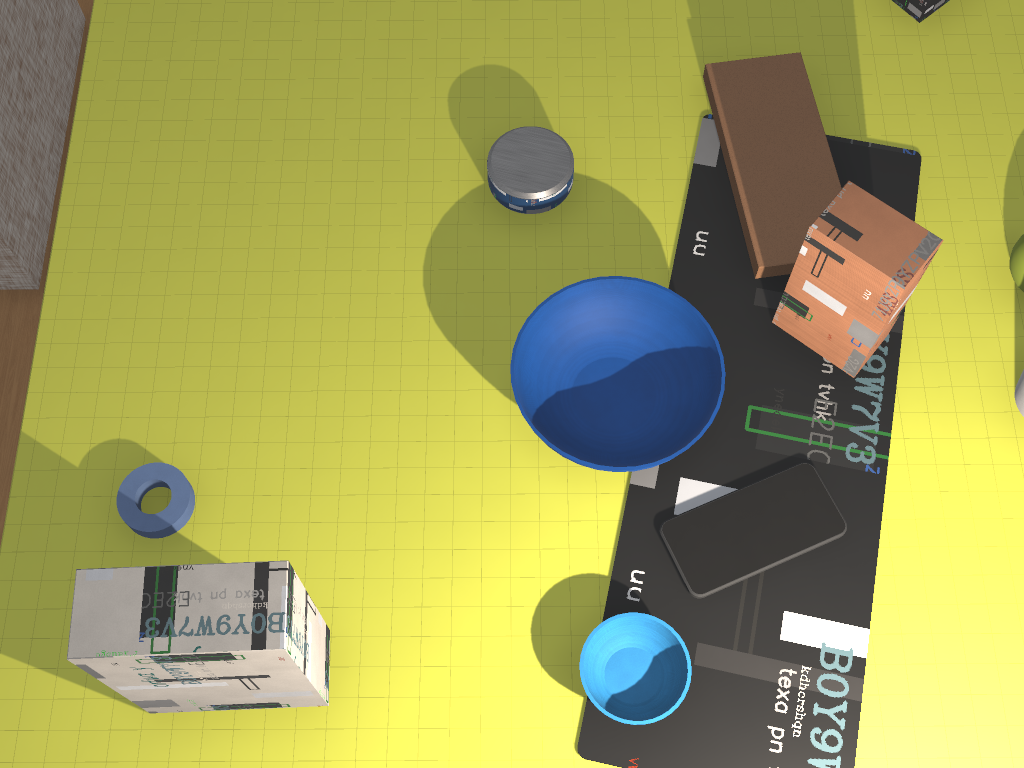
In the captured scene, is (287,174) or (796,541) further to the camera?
(287,174)

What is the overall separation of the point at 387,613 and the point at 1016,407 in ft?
1.96

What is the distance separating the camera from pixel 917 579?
1.08 m

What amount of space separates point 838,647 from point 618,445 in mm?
254

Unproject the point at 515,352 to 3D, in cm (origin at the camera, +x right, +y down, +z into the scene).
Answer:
(0.3, -2.8, 110.8)

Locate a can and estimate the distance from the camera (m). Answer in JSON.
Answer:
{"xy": [530, 169], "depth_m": 1.219}

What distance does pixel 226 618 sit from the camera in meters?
0.86

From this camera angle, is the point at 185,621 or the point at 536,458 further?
the point at 536,458

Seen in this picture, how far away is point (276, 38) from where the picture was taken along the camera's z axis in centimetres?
133.1

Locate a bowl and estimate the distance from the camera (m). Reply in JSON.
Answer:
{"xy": [635, 668], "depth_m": 1.047}

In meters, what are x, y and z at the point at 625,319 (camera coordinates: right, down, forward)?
(0.105, -0.060, 1.164)

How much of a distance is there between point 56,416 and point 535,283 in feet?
1.51

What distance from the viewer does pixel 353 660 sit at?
1.06 metres

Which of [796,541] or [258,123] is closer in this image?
[796,541]

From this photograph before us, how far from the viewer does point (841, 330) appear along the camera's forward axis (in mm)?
1112

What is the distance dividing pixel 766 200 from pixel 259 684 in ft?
2.13

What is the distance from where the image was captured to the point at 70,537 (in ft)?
3.63

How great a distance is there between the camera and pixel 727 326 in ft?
3.88

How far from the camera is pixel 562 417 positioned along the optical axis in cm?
113.8
